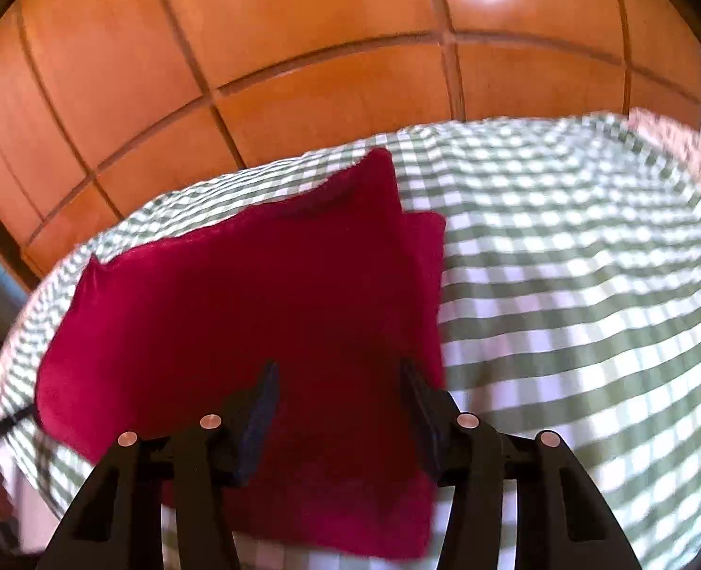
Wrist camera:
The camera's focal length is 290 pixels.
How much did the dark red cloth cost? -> Can't tell from a photo.
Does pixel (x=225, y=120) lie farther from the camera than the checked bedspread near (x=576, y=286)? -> Yes.
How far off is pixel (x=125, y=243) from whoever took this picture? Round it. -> 41 centimetres.
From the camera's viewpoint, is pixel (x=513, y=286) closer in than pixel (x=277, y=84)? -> Yes.
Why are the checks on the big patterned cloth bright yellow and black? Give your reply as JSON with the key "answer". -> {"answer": "The checks aren't yellow and black; they are greyish green and white."}
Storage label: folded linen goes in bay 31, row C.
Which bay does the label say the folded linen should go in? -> The label says it should go in bay 31.
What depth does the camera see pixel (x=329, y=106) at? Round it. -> 41 centimetres.
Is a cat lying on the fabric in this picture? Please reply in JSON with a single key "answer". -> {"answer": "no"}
